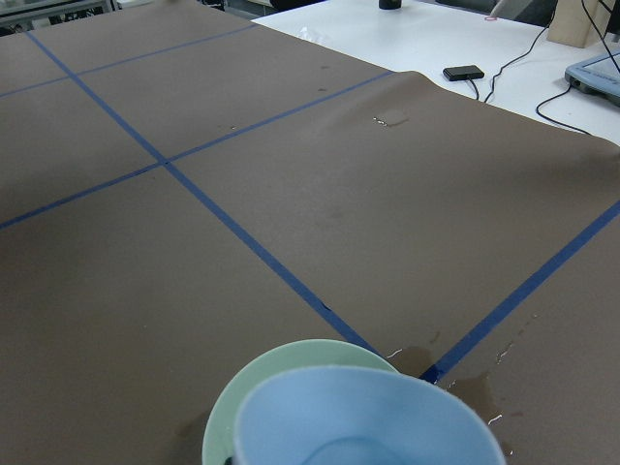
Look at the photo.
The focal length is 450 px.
which nearer the spot at (465, 170) or the spot at (304, 325) ... the spot at (304, 325)
d(the spot at (126, 272), the spot at (333, 185)) ... 22.5 centimetres
depth reading for the spot at (110, 381) ... 31.6 centimetres
the spot at (110, 381) distance from the spot at (470, 401) ... 24.6 centimetres
the spot at (77, 418) camera depth ... 29.5 centimetres
the spot at (126, 272) depth ... 40.1 centimetres
the spot at (333, 185) behind the spot at (470, 401) (depth) ... 19.6 centimetres
